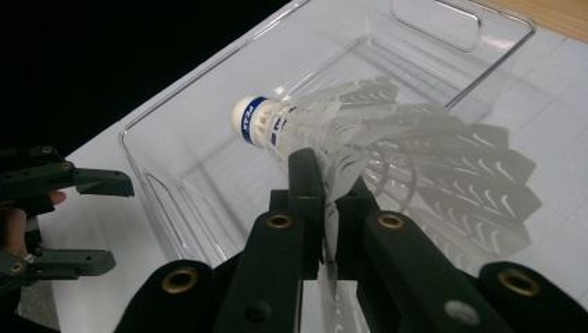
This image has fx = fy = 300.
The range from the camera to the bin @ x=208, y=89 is 34.7 centimetres.
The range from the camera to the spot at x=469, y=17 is 30.5 centimetres.
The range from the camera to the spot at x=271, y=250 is 6.3 centimetres.
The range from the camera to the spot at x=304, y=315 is 20.7 centimetres.
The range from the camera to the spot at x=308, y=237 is 8.2 centimetres.
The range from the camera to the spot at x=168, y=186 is 29.0 centimetres.
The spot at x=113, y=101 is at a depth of 41.5 centimetres.
